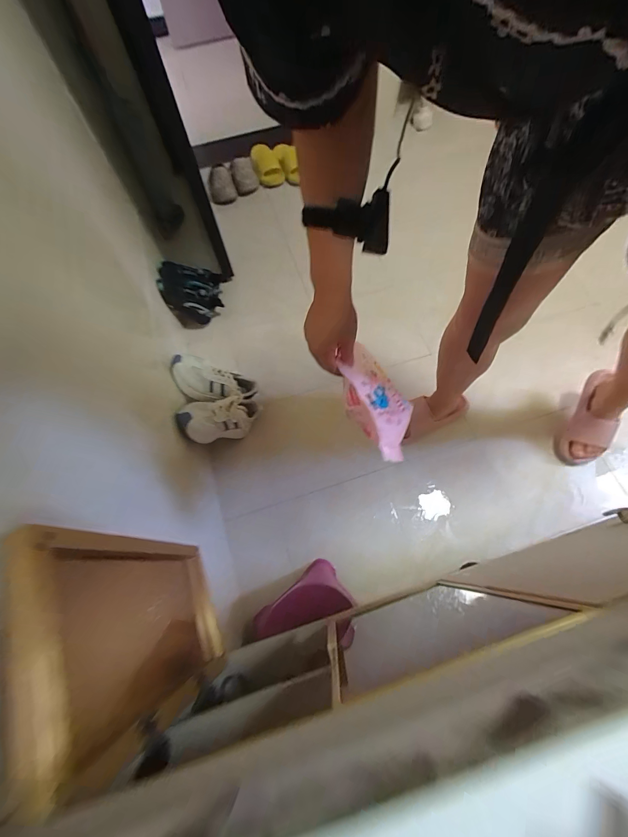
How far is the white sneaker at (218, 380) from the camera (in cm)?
93.4
